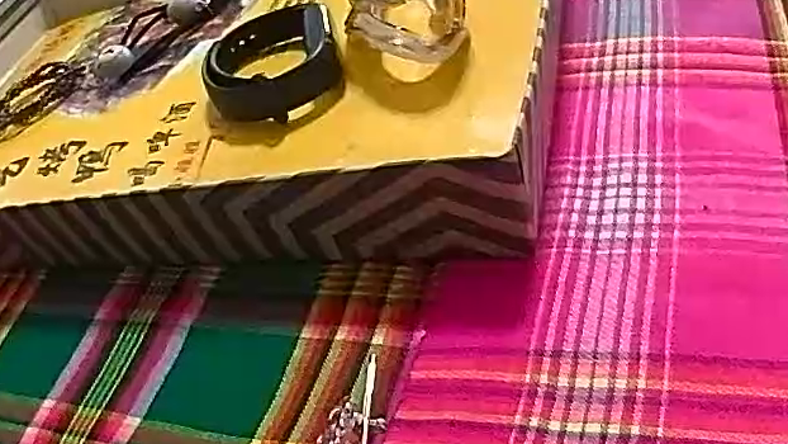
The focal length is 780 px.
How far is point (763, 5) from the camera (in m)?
0.240
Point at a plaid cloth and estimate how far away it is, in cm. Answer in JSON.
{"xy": [759, 431], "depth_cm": 14.5}
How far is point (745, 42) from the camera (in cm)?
22.9
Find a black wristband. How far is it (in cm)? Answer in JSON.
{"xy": [238, 93], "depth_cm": 27.1}
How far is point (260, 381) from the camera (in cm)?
20.3
